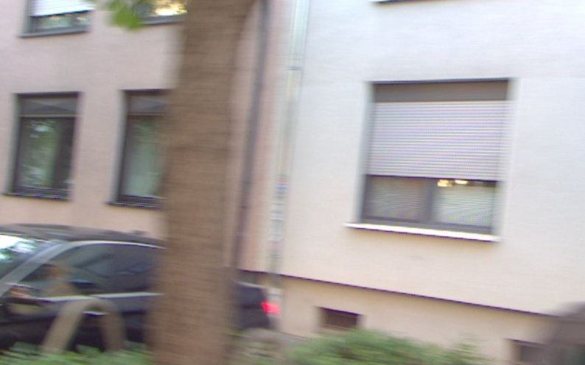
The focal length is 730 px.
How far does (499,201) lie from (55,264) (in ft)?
17.6

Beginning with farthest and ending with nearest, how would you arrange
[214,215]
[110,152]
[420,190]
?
[110,152], [420,190], [214,215]

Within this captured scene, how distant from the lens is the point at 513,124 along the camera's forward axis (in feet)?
28.5

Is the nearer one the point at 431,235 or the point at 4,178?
the point at 431,235

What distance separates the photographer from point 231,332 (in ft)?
12.0

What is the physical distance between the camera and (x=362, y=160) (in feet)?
32.9

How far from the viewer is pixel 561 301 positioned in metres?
8.04

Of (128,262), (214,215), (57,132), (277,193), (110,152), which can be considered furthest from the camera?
(57,132)

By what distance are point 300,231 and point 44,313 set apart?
5.64 meters

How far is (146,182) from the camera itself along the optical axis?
13.4 meters

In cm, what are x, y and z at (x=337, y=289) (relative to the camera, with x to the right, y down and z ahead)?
(63, 145, 1012)

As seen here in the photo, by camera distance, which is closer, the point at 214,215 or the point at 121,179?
the point at 214,215

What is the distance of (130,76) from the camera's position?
43.3 ft

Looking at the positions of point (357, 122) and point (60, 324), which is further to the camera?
point (357, 122)

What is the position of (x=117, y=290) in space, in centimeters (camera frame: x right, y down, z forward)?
(-134, 81, 574)

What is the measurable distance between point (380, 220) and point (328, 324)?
5.52 ft

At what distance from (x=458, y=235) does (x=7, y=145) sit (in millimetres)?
10004

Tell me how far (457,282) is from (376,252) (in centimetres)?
126

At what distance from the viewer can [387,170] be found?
9836mm

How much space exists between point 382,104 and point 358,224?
1.61m

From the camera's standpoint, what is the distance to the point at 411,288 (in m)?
9.24

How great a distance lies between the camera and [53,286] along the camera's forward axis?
19.0 ft

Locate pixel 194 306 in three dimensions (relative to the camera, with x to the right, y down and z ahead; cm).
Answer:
(-46, 57, 346)
